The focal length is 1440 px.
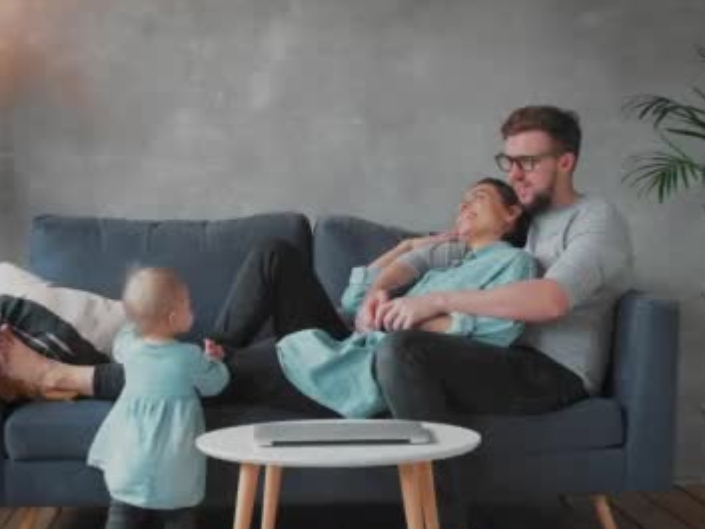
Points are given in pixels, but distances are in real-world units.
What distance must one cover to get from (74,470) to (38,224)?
89 cm

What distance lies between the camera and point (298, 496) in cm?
337

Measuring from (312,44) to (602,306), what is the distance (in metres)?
1.30

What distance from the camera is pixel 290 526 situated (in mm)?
3801

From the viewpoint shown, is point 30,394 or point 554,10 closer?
point 30,394

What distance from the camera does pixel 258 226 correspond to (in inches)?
156

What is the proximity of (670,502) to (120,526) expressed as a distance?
1717 mm

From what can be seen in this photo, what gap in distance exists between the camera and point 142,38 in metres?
4.25

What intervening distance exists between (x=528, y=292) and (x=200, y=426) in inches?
32.2

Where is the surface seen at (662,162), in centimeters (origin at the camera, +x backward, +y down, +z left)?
(-434, -31, -93)

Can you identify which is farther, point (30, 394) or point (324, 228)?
point (324, 228)

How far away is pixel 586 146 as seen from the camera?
4372 mm

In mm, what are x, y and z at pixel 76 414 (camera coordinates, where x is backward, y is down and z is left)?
(-3332, 347, 638)

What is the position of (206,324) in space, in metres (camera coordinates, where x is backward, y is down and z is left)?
(-3.81, 0.16, 0.39)

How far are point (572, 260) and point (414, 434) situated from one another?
89cm

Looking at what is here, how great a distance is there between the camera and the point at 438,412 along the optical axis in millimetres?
3216

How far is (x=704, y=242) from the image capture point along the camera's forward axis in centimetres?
442

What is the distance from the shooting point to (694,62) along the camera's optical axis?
438cm

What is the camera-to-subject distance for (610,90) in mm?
4366

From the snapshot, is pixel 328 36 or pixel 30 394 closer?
pixel 30 394

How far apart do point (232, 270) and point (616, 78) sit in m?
1.35
